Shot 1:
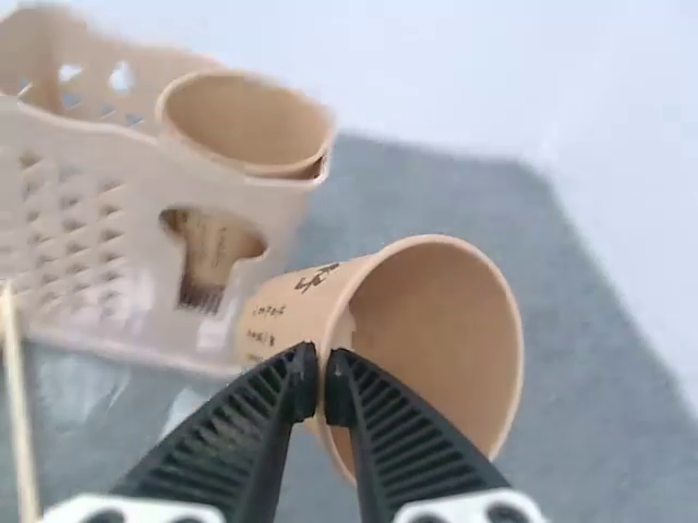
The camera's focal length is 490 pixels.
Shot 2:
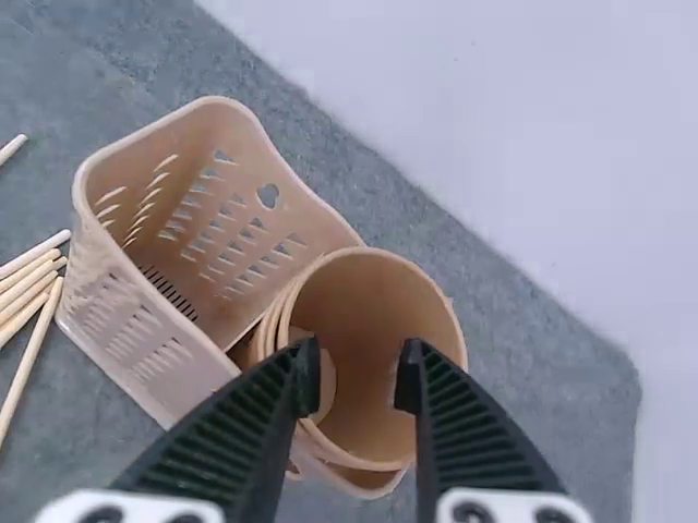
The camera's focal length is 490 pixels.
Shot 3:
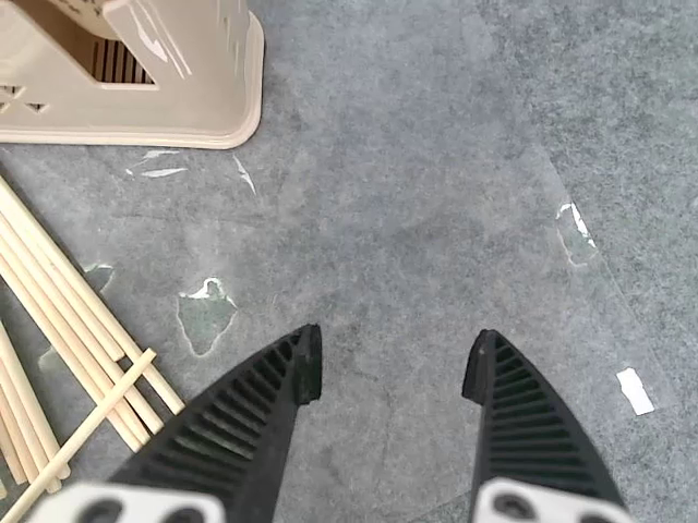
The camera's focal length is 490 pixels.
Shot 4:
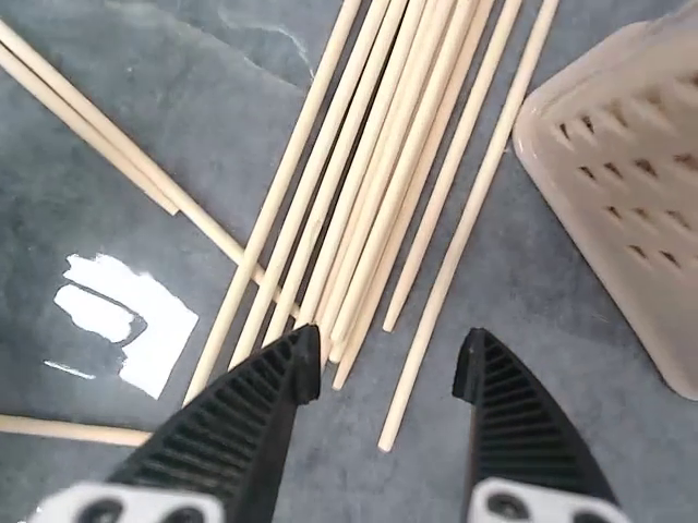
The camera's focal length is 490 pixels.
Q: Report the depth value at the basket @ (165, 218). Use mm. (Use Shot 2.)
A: The basket @ (165, 218) has a depth from the camera of 259 millimetres.
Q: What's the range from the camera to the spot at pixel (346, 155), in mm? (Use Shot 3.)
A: Seen from the camera, the spot at pixel (346, 155) lies at a depth of 240 millimetres.
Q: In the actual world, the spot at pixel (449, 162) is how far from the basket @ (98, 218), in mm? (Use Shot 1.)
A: As the crow flies, the spot at pixel (449, 162) to the basket @ (98, 218) is 434 millimetres.
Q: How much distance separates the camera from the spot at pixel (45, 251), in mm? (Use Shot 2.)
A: The spot at pixel (45, 251) appears at a camera distance of 278 millimetres.
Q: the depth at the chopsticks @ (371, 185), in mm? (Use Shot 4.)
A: The distance from the camera to the chopsticks @ (371, 185) is 188 millimetres.
